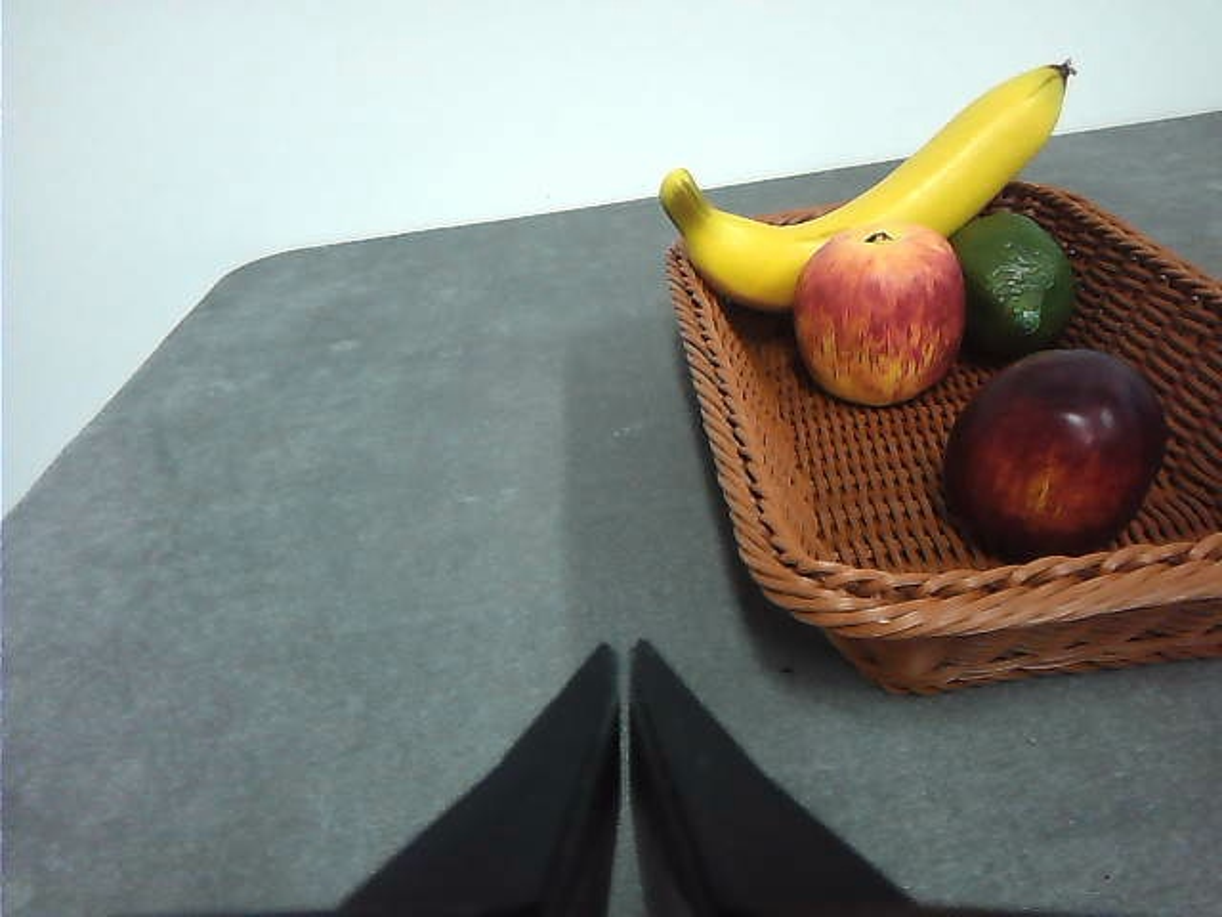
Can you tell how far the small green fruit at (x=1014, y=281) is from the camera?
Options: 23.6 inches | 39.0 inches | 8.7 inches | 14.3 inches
14.3 inches
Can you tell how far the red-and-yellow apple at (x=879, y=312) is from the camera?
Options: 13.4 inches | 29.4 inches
13.4 inches
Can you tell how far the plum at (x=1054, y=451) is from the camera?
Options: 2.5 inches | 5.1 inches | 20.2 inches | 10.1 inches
10.1 inches
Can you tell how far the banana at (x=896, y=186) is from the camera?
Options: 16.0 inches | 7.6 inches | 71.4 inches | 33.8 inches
16.0 inches
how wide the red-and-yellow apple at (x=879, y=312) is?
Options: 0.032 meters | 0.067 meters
0.067 meters
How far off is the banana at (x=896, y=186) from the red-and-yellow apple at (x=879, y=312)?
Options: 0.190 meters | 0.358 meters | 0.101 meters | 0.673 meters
0.101 meters
